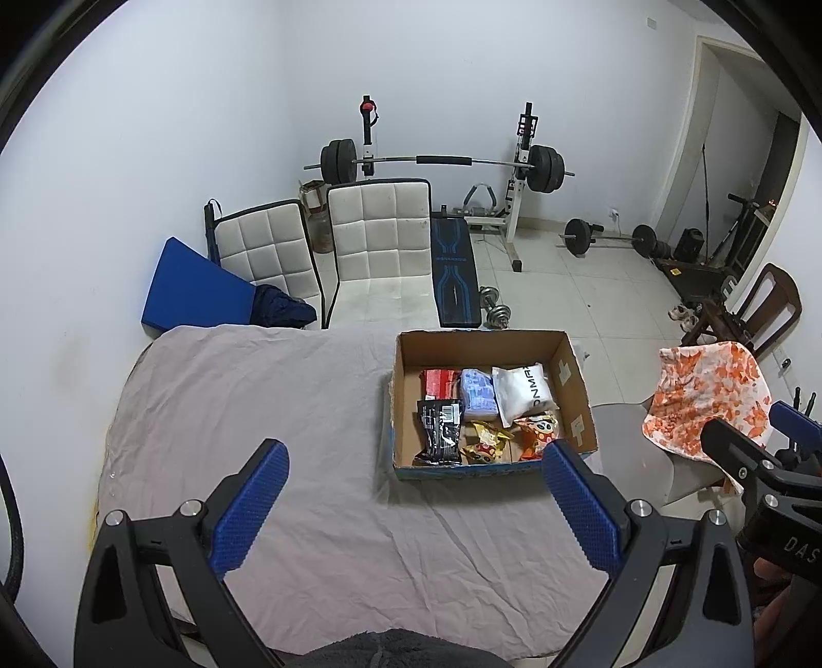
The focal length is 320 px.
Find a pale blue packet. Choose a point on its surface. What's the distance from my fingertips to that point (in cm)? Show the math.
Where the fingertips would meet: at (413, 430), depth ≈ 13.1 cm
Pale blue packet: at (477, 393), depth ≈ 57.6 cm
Ahead = object depth - fingertip depth = 57.6 - 13.1 = 44.5 cm
Right of the fingertips ≈ 11.8 cm
Down from the fingertips ≈ 4.9 cm
Straight-line distance = sqrt(ahead^2 + right^2 + down^2) = sqrt(44.5^2 + 11.8^2 + 4.9^2) = 46.3 cm
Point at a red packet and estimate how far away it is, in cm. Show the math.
Location: (440, 383)
Edge pixels: (423, 384), (456, 384)
Apparent size = 456 - 423 = 33 px
Physical size ≈ 6.4 cm
Distance = focal length * physical size / apparent size = 320 * 6.4 / 33 = 62.1 cm
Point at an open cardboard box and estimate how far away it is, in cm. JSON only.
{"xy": [575, 390], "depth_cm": 52.7}
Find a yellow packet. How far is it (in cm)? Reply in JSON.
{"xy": [486, 441], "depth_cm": 51.2}
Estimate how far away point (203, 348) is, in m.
0.681
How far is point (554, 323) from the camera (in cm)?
169.8
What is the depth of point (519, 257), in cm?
209.1
